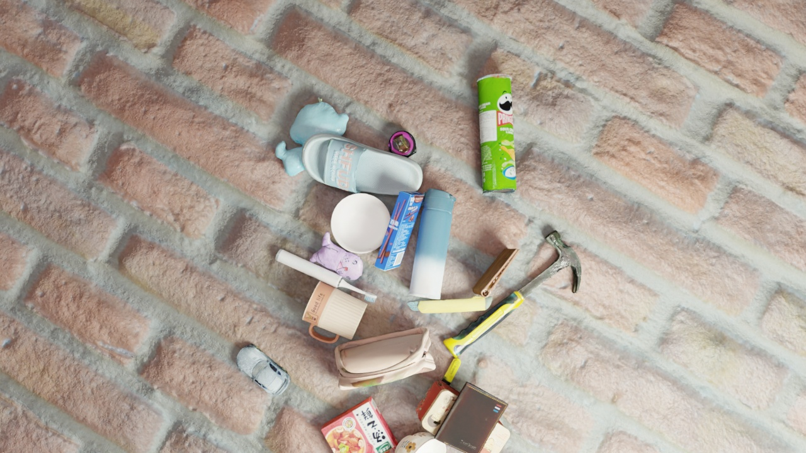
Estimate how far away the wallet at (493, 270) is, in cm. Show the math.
Edges: (511, 248), (478, 295)
True size: about 11.3 cm
Size in the image = sqrt((511 - 478)^2 + (295 - 248)^2) = 57 px
Focal length: about 580 px
Distance from the camera = focal length * true size / size in the image = 580 * 11.3 / 57 = 115.0 cm
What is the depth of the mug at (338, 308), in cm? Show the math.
Edges: (307, 304), (357, 327)
True size: about 11.1 cm
Size in the image = sqrt((357 - 307)^2 + (327 - 304)^2) = 55 px
Distance from the camera = focal length * true size / size in the image = 580 * 11.1 / 55 = 117.1 cm
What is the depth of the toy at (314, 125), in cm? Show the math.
Edges: (285, 171), (347, 114)
True size: about 17.2 cm
Size in the image = sqrt((347 - 285)^2 + (171 - 114)^2) = 84 px
Distance from the camera = focal length * true size / size in the image = 580 * 17.2 / 84 = 118.8 cm
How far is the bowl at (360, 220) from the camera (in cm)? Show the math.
Edges: (360, 193), (360, 254)
True size: about 12.3 cm
Size in the image = 254 - 193 = 61 px
Distance from the camera = focal length * true size / size in the image = 580 * 12.3 / 61 = 117.0 cm
